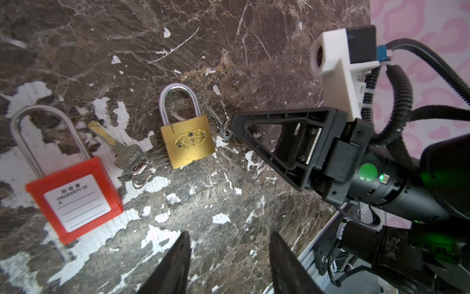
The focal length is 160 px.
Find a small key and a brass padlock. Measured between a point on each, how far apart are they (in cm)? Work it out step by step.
Small key: at (131, 156), depth ≈ 14.6 cm
Brass padlock: at (186, 136), depth ≈ 15.7 cm
Difference in the image plane ≈ 5.0 cm
Depth difference = 15.7 − 14.6 = 1.1 cm
Distance = √(difference in the image plane² + depth difference²) = √(5.0² + 1.1²) = 5.1 cm
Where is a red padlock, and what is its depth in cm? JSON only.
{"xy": [76, 195], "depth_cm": 11.4}
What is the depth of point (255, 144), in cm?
14.9
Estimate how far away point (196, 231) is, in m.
0.188
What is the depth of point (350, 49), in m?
0.140
